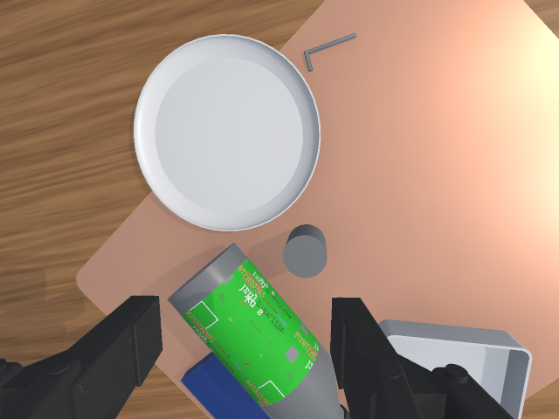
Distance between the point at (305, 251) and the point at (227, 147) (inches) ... 4.3 inches
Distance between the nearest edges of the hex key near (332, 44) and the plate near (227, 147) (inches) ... 0.4 inches
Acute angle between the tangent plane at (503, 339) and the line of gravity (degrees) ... 0 degrees
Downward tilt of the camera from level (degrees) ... 79 degrees
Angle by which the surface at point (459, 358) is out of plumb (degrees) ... 90 degrees
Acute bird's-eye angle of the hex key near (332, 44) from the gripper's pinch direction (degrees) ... 17 degrees
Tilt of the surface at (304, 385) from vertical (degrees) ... 59 degrees
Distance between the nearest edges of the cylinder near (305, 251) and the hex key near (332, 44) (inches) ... 4.9 inches
